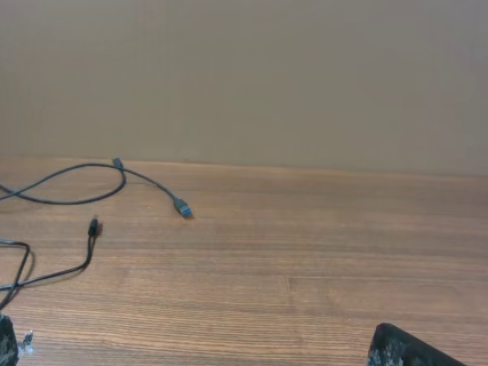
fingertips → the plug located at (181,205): 0.396 m
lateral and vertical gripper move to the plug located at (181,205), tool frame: left 0.023 m, down 0.141 m
